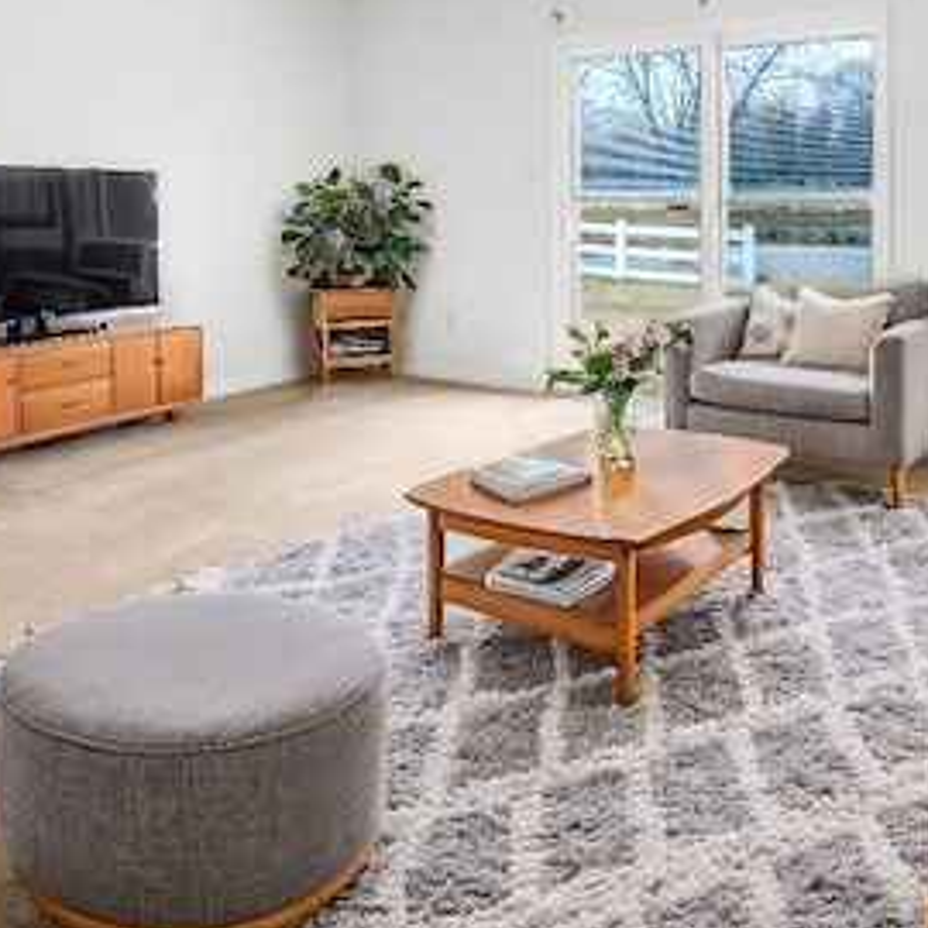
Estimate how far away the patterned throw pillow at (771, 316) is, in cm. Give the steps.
Edge pixels: (768, 284), (752, 359)
Actual span ≈ 33.8 cm
Span in the image = √((768 - 752)² + (359 - 284)²) = 77 px
Focal length ≈ 1190 px
Distance from the camera = focal length · actual span / span in the image = 1190 · 33.8 / 77 = 522.4 cm
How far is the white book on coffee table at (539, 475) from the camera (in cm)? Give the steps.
Edge pixels: (471, 482), (591, 474)
Actual span ≈ 32.4 cm
Span in the image = √((591 - 471)² + (482 - 474)²) = 120 px
Distance from the camera = focal length · actual span / span in the image = 1190 · 32.4 / 120 = 321.3 cm
